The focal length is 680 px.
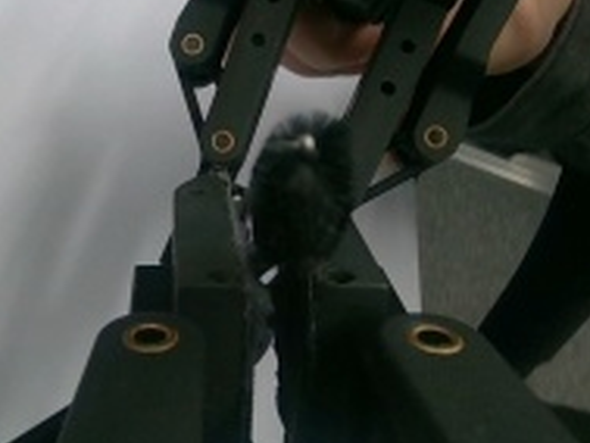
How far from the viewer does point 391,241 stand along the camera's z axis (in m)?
0.324

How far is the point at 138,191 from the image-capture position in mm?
282

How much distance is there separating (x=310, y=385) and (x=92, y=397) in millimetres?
29

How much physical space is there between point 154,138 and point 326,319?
0.777 ft

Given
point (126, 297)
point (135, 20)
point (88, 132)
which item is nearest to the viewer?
point (126, 297)

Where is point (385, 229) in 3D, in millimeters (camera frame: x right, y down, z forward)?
(41, 3, 328)

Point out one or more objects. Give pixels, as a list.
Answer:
- fuzzy black tuft (301, 194)

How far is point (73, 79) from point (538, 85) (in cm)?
19.9

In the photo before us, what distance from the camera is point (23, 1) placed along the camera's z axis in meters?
0.324

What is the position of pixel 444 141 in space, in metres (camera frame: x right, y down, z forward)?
(0.036, -0.020, 0.172)

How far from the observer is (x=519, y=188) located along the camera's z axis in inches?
57.98

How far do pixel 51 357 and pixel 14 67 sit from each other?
0.475ft

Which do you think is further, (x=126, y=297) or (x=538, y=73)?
(x=538, y=73)

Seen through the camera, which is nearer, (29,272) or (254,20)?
(254,20)

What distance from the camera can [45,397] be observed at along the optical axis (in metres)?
0.215

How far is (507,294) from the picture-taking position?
52.4 centimetres

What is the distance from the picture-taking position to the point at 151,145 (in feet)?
0.984

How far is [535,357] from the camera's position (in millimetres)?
528
